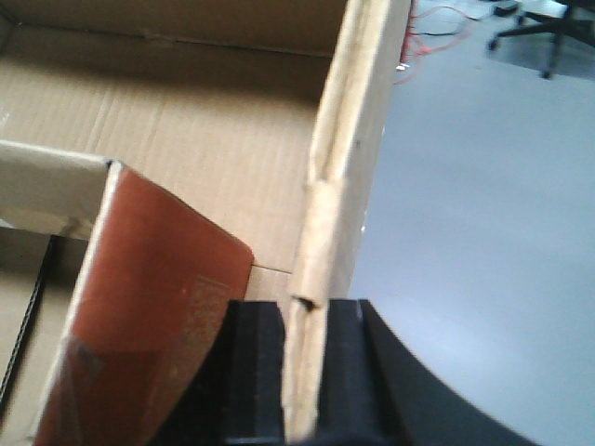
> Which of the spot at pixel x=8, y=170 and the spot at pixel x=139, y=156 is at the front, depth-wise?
The spot at pixel x=8, y=170
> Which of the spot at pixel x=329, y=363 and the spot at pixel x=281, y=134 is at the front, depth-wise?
The spot at pixel x=329, y=363
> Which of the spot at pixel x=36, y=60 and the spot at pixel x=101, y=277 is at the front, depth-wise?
The spot at pixel x=101, y=277
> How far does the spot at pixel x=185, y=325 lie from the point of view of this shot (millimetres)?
Approx. 222mm
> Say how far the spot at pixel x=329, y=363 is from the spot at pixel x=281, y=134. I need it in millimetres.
Approx. 222mm
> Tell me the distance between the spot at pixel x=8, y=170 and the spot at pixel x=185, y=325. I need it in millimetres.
Approx. 102mm
